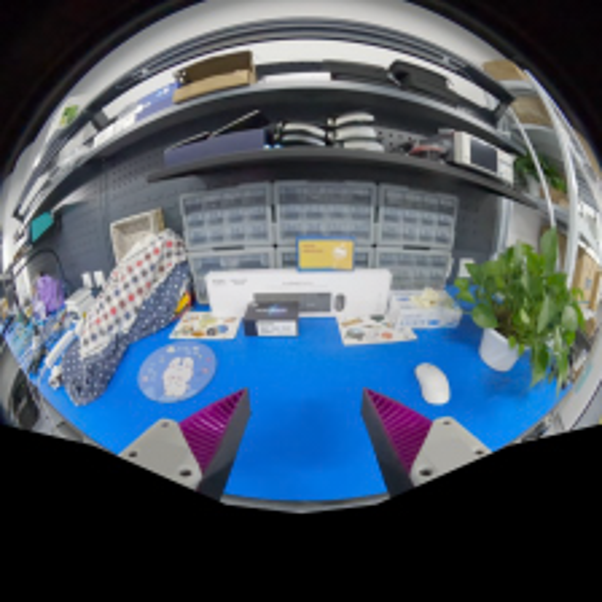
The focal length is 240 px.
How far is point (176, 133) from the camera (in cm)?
60.1
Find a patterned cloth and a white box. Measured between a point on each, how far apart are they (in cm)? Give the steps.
Patterned cloth: at (138, 275), depth ≈ 57.5 cm
White box: at (358, 291), depth ≈ 64.8 cm
Offset across the image ≈ 64.9 cm
Depth offset = 64.8 - 57.5 = 7.3 cm
Distance = sqrt(offset across the image^2 + depth offset^2) = sqrt(64.9^2 + 7.3^2) = 65.3 cm
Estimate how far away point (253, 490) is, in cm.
25.7
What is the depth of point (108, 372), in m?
0.426
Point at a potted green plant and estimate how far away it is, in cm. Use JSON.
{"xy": [501, 305], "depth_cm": 47.5}
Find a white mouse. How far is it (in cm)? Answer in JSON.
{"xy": [434, 382], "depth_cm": 39.2}
